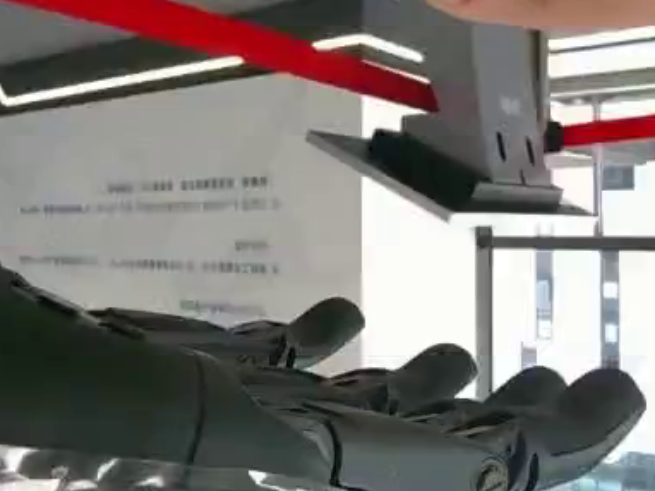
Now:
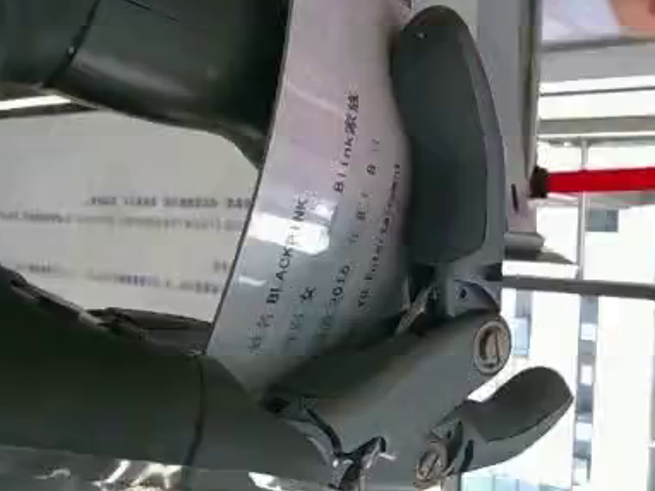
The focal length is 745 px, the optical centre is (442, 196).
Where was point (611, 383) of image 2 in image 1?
[636, 339]
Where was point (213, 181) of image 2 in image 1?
[228, 160]
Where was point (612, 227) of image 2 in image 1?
[629, 184]
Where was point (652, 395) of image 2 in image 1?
out of view
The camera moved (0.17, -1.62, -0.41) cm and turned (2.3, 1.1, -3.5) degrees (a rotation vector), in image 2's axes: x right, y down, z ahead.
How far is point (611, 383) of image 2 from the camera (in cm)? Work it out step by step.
Same point in image 1: (636, 339)
Lens distortion: small
Without the rotation = (636, 339) rotated by (-2.3, -1.1, 3.5) degrees = (612, 381)
Parallax in y = 381 − 383 = -2 px, too small to triangulate
Estimated depth ≈ 353.2 cm
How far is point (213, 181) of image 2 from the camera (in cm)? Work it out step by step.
Same point in image 1: (228, 160)
Lens distortion: small
Without the rotation = (228, 160) rotated by (-2.3, -1.1, 3.5) degrees = (214, 176)
Parallax in y = 176 − 181 = -5 px, too small to triangulate
Estimated depth ≈ 344.3 cm
